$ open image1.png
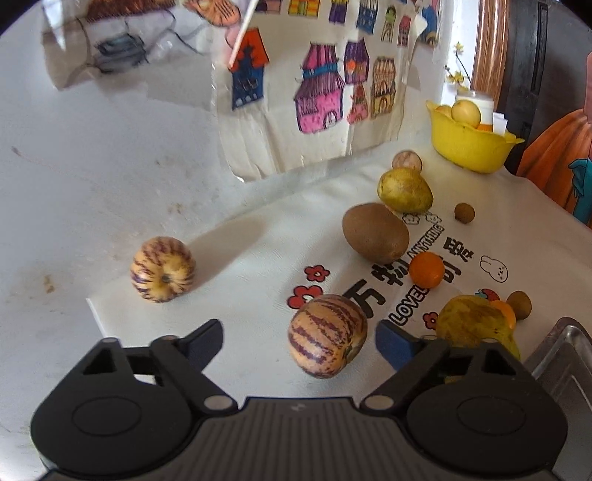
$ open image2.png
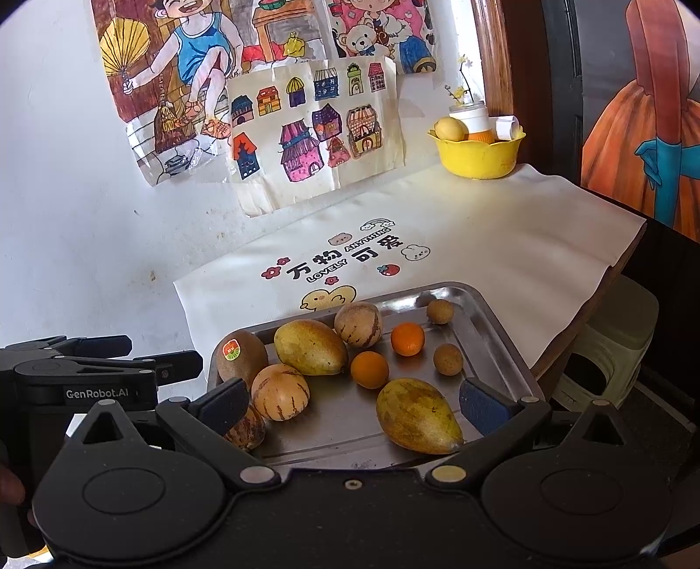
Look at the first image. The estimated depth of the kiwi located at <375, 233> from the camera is 22.6 centimeters.
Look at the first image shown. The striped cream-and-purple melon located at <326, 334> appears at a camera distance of 14.7 centimeters.
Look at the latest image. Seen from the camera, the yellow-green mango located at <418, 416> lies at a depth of 22.0 centimeters.
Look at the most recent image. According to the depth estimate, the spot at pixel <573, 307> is 32.0 centimeters from the camera.
